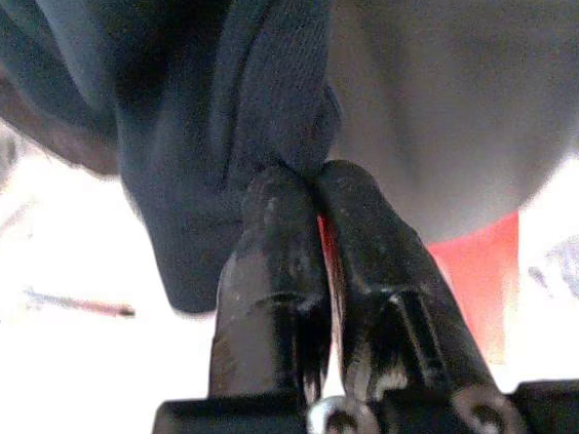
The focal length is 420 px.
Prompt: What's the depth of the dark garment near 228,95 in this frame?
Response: 0.089 metres

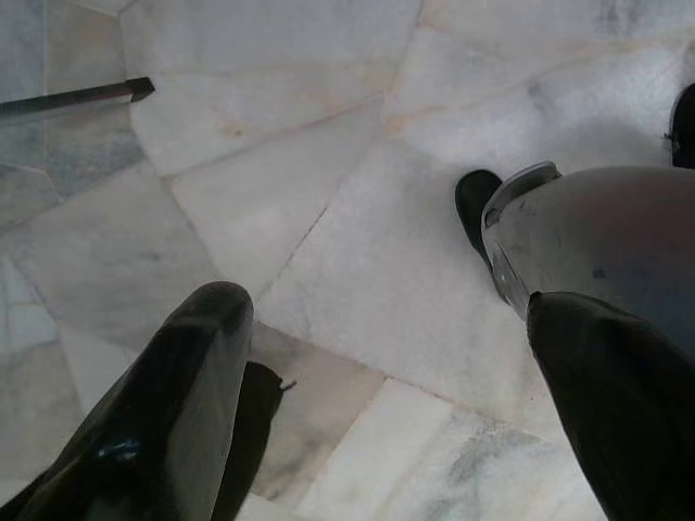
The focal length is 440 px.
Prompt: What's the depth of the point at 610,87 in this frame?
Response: 0.548 metres

